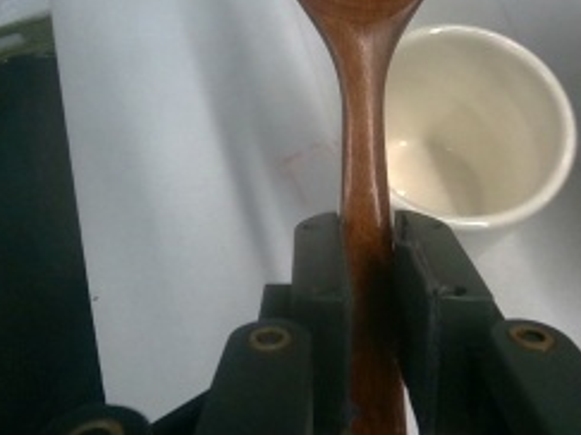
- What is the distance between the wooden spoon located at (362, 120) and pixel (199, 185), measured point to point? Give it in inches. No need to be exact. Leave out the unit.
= 5
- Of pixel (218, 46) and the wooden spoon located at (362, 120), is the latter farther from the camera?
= No.
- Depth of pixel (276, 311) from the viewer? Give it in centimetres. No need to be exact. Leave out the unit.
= 8
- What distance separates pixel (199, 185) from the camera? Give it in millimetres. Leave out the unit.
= 214
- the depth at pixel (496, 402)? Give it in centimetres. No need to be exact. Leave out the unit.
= 6
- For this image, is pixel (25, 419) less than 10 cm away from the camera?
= No.
